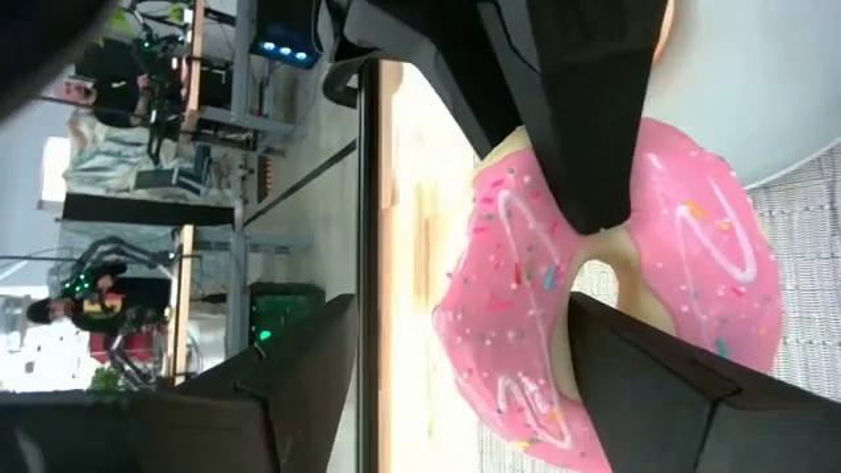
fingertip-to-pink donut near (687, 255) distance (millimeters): 52
